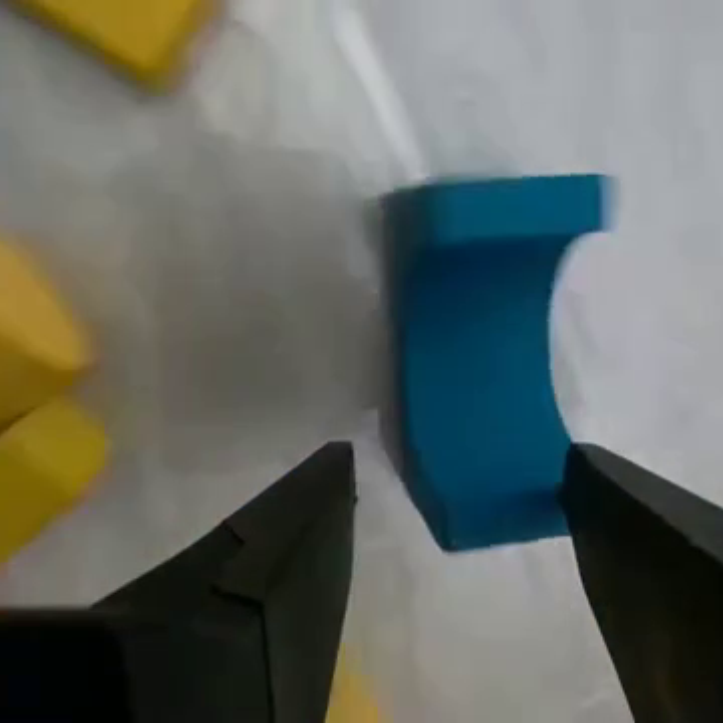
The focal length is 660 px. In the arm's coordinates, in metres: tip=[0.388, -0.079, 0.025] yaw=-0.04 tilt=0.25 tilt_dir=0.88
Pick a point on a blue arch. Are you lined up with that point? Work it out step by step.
Blue arch: pixel (485, 354)
Going straight down, the gripper lands at: (444, 459)
Offset right in the image ≈ 0.009 m
Offset up in the image ≈ 0.017 m
Image right, in the arm's axes = (cos(yaw), sin(yaw)) = (cos(-0.04), sin(-0.04)) = (0.999, -0.040)
Image up, in the arm's axes = (-sin(yaw), cos(yaw)) = (0.040, 0.999)
Move = offset right × image right + offset up × image up = 0.009 × (0.999, -0.040) + 0.017 × (0.040, 0.999) = (0.010, 0.017) m
Goal = tip + move = (0.388, -0.079) + (0.010, 0.017) = (0.398, -0.062) m
Length of the move = √(0.010² + 0.017²) = 0.01972 m
Lined up (within 0.02 m)? 0.01972 < 0.02, so yes
